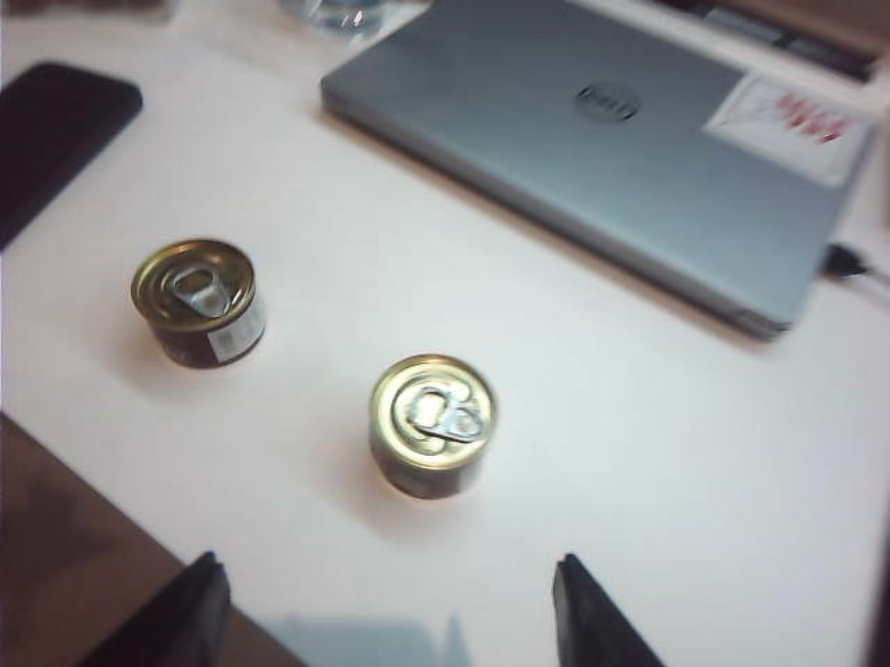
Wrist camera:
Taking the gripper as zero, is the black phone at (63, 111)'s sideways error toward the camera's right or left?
left
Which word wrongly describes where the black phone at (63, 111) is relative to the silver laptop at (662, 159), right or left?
right
